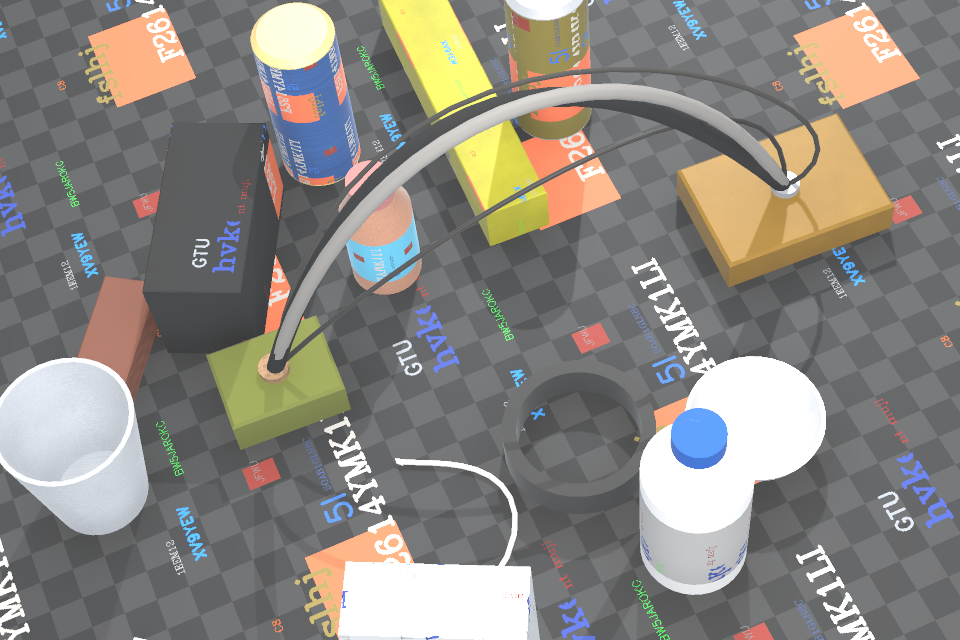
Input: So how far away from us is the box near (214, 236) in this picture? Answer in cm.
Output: 118.3
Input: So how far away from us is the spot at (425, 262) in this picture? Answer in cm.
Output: 125.2
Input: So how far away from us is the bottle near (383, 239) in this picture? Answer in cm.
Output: 118.7
